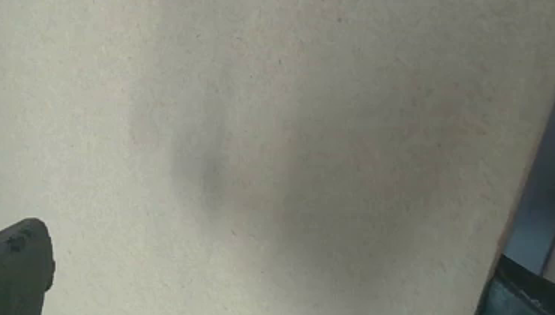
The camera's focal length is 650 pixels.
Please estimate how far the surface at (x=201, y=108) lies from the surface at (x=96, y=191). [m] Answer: Estimated: 0.070m.
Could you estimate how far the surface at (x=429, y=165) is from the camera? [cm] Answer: Around 11.3cm.
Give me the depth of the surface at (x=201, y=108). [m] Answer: The depth is 0.156m.
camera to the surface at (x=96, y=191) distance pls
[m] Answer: About 0.208m.
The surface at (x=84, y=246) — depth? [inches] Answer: The depth is 8.9in.
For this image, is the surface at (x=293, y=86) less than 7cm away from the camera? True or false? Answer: false
